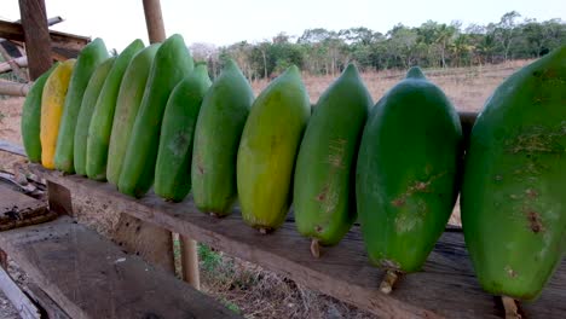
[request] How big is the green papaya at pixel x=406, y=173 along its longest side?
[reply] 0.36 metres
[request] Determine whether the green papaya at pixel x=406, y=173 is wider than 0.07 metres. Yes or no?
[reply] Yes
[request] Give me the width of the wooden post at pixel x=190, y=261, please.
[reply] 0.06 metres
